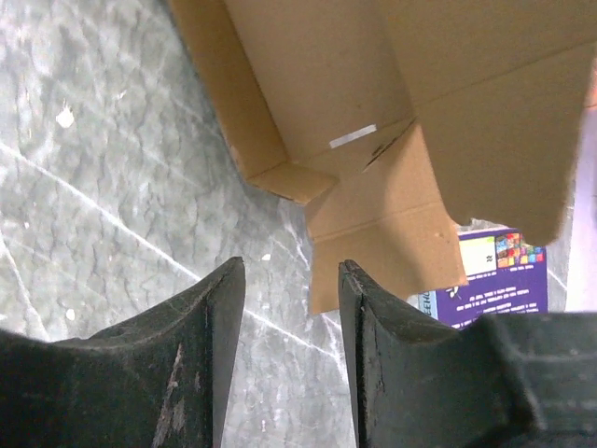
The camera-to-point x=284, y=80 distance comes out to 0.22 meters.
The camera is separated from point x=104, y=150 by 0.19 meters.
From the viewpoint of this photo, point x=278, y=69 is 0.22 meters away.
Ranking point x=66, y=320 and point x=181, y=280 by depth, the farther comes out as point x=181, y=280.
